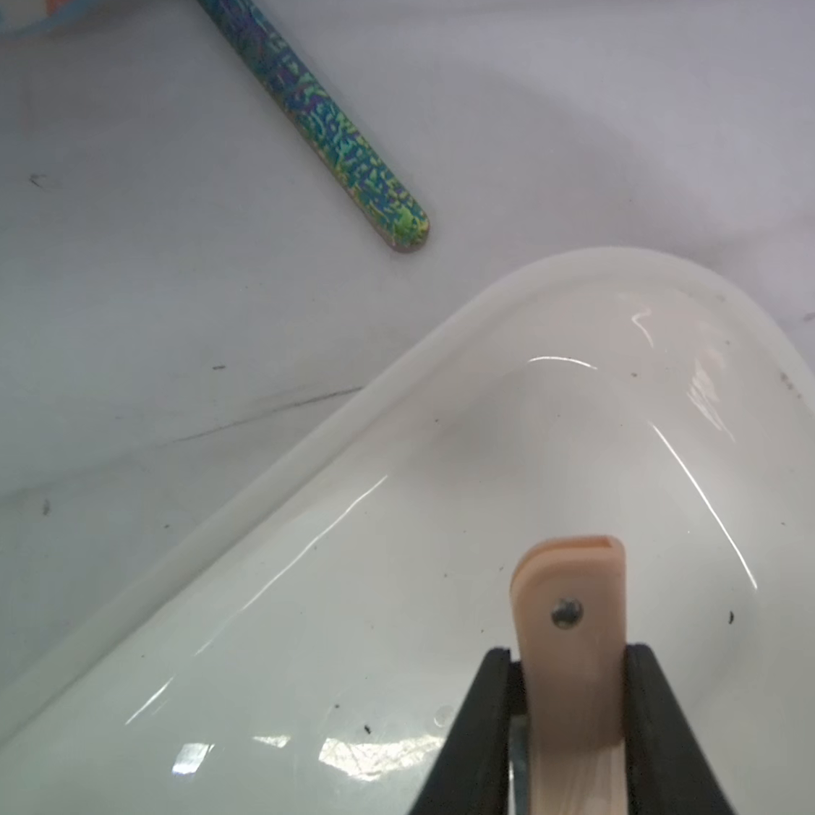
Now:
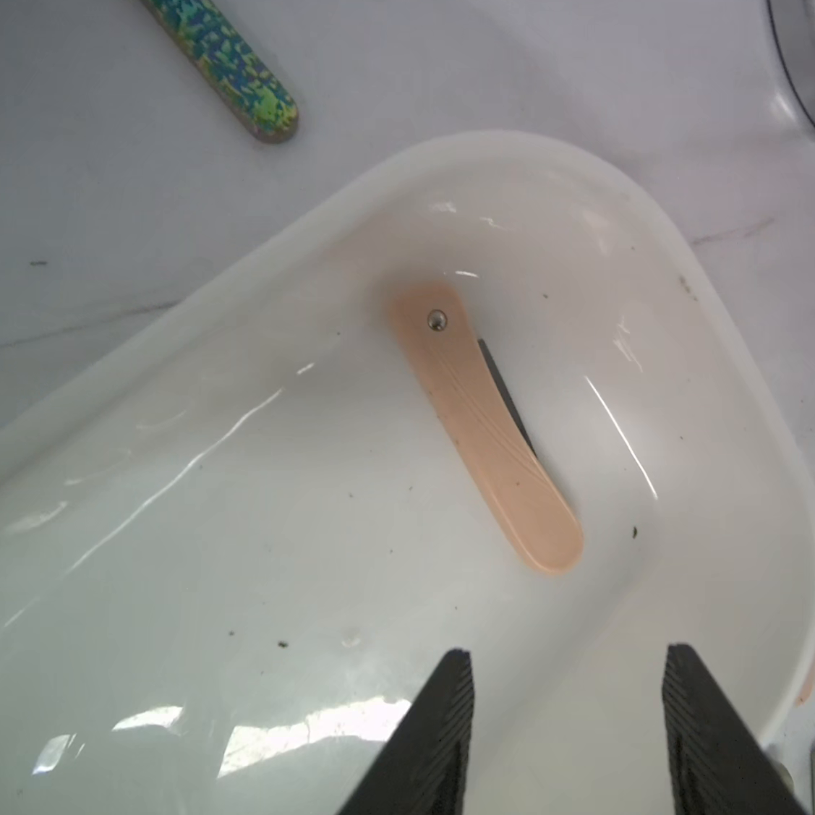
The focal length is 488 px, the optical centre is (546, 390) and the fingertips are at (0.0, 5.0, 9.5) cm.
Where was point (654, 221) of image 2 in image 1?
[753, 320]
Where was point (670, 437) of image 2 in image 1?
[771, 522]
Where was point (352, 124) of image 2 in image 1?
[474, 227]
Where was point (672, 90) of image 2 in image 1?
[778, 164]
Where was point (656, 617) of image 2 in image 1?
[761, 720]
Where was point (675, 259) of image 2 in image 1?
[776, 356]
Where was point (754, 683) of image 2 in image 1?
out of view
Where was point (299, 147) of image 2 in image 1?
[428, 254]
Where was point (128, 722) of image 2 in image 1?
[252, 738]
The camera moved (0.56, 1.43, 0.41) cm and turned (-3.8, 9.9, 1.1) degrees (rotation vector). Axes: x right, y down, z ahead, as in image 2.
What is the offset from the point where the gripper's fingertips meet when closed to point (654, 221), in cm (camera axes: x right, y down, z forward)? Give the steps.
Same point in image 1: (753, 320)
Lens distortion: small, but non-square pixels can throw off triangulation
Depth ≈ 11.4 cm
Right of the camera ≈ 2.5 cm
Down from the camera ≈ -3.7 cm
From the fingertips = (right, down, depth) − fingertips = (2.5, -3.7, 11.4) − (0.0, 5.0, 9.5) = (2.5, -8.7, 1.9) cm
Would the fingertips close on that exact spot? no
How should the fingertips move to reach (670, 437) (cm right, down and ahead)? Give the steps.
Same point in image 1: (771, 522)
Lens distortion: small, but non-square pixels can throw off triangulation
Depth ≈ 17.6 cm
Right of the camera = (x − centre x) × depth ÷ focal length = (670 − 546) × 17.6 ÷ 488 = 4.5 cm
Down from the camera = (y − centre y) × depth ÷ focal length = (437 − 390) × 17.6 ÷ 488 = 1.7 cm
From the fingertips = (right, down, depth) − fingertips = (4.5, 1.7, 17.6) − (0.0, 5.0, 9.5) = (4.5, -3.3, 8.1) cm
Would the fingertips close on that exact spot? no
